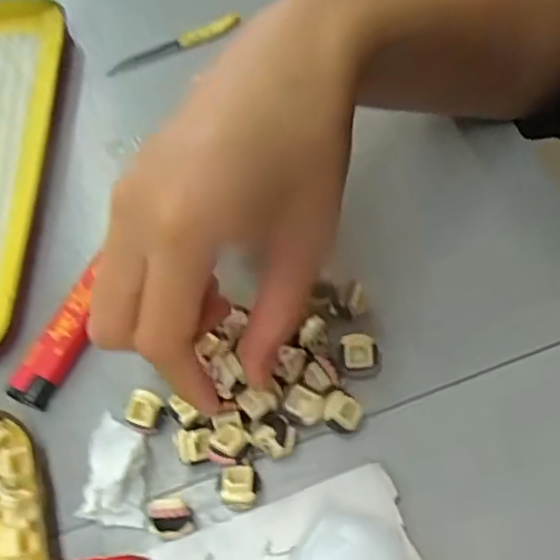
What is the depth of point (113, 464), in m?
0.27
